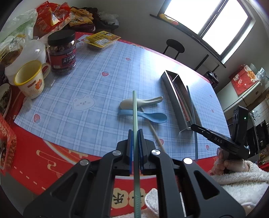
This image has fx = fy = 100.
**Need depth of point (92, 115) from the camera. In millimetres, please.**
about 260 mm

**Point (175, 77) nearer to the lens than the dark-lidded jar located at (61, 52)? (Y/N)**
N

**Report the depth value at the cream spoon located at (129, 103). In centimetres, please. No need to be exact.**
about 29 cm

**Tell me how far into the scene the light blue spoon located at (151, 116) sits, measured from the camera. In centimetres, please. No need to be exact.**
about 31 cm

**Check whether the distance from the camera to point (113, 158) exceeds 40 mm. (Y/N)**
Y

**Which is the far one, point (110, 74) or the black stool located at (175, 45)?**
the black stool located at (175, 45)

